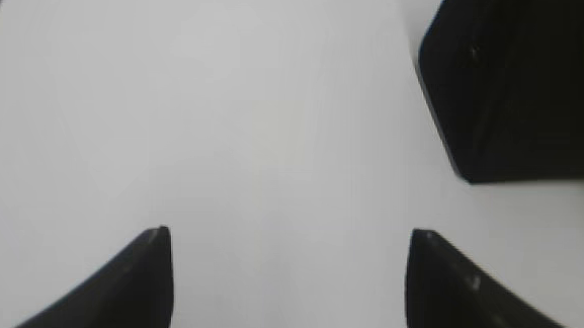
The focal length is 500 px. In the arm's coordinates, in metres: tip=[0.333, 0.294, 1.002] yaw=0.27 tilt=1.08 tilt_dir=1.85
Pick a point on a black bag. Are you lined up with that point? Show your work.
Black bag: pixel (522, 36)
Where the gripper would land if it went straight down: below the picture
Offset right in the picture ≈ 0.151 m
Offset up in the picture ≈ 0.202 m
Picture right, in the arm's axes = (cos(yaw), sin(yaw)) = (cos(0.27), sin(0.27)) = (0.964, 0.267)
Picture up, in the arm's axes = (-sin(yaw), cos(yaw)) = (-0.267, 0.964)
Move = offset right × picture right + offset up × picture up = 0.151 × (0.964, 0.267) + 0.202 × (-0.267, 0.964) = (0.092, 0.235) m
Target = tip + move = (0.333, 0.294) + (0.092, 0.235) = (0.425, 0.529) m
Length of the move = √(0.092² + 0.235²) = 0.252 m
Lined up (within 0.02 m)? 0.252 ≥ 0.02, so no
